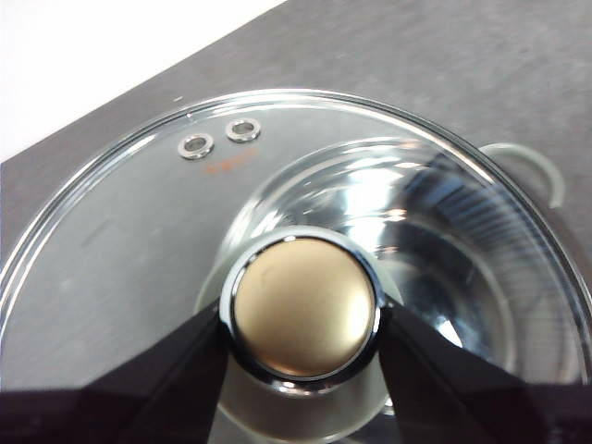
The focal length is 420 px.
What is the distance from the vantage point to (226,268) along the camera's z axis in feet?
0.430

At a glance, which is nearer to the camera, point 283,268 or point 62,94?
point 283,268

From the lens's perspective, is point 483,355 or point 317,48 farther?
point 317,48

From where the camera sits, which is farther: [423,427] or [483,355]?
[483,355]

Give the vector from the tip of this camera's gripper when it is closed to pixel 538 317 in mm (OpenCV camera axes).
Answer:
(94, 11, 36)

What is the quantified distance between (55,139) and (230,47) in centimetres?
26.0

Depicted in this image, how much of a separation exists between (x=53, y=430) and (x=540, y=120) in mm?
542

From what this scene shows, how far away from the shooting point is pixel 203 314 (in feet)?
0.372

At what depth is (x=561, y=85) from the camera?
1.637 feet

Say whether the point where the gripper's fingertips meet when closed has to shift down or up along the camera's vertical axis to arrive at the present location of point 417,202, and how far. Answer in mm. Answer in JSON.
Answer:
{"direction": "up", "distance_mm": 36}

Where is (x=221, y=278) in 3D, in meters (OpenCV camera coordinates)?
(-0.025, 0.018, 0.132)

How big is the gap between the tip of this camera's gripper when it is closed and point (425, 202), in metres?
0.087

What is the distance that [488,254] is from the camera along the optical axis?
0.180 meters

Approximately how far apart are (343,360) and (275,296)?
22 mm

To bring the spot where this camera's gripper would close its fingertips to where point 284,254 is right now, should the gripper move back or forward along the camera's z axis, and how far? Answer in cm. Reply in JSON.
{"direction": "back", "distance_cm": 2.3}

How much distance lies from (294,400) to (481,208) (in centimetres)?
11.9

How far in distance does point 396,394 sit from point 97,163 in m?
0.150

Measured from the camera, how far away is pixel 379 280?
110mm

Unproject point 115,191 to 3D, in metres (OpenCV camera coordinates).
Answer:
(-0.084, -0.014, 0.189)

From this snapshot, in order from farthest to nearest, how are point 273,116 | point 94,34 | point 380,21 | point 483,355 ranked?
point 380,21 > point 94,34 > point 273,116 > point 483,355

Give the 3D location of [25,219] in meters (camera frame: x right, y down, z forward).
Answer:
(-0.322, -0.003, 0.489)

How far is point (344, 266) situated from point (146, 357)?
1.99 inches

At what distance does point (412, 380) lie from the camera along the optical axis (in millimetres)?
96

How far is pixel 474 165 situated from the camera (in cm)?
18.4

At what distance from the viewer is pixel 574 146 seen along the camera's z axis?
46.0 cm

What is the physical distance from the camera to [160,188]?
20.0 centimetres

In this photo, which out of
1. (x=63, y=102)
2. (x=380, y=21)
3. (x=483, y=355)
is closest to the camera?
(x=483, y=355)
